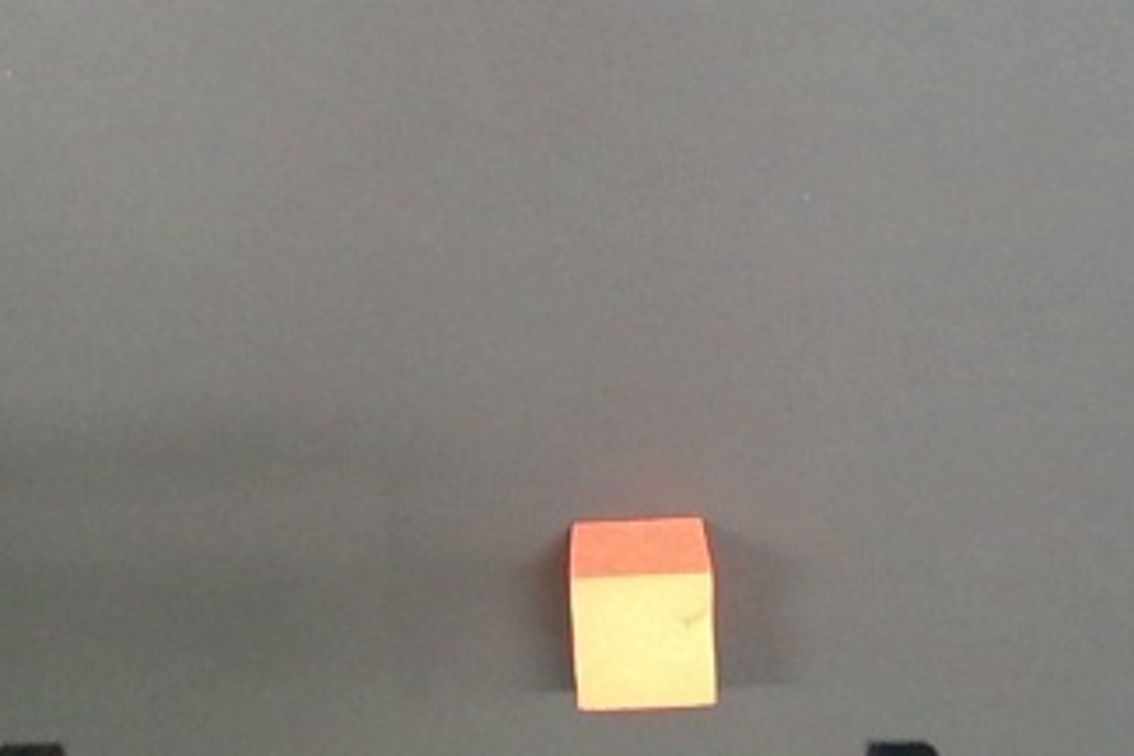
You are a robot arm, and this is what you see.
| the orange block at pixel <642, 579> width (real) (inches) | 2.3 |
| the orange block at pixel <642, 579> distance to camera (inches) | 22.6 |
